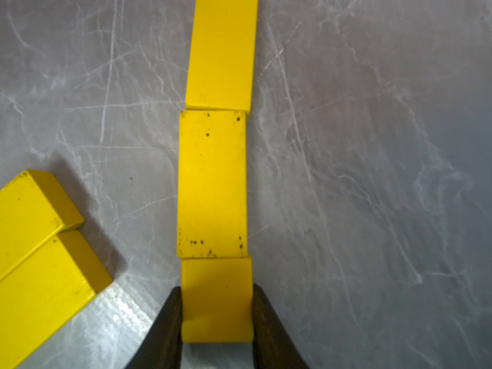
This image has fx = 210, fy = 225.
As the gripper's camera sees it, which way, up or down, to aim at the yellow brick seen at (225, 21)? -> up
To point the jaws dead-on at the small yellow block seen at (217, 281), how much should they move horizontally and vertically in the gripper's frame? Use centimetres. -> left 0.1 cm; up 1.3 cm
How much reach is still needed along the approach axis to get level with the yellow brick seen at (225, 21)? Use centimetres. -> 6.4 cm
My fingers vs the yellow brick seen at (225, 21): how far apart, left to right? Use centimetres. -> right 0.3 cm
